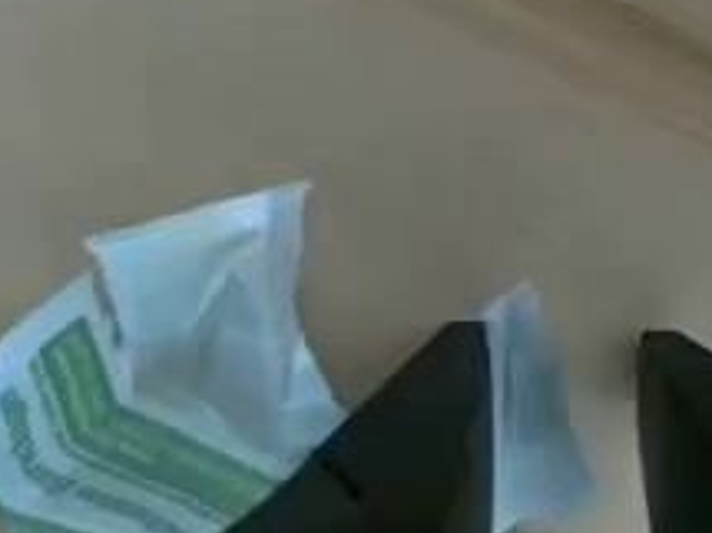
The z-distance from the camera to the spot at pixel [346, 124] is 10.0cm.
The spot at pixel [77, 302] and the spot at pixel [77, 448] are 1.7cm apart.
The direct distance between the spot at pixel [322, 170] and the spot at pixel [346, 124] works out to 0.5cm.
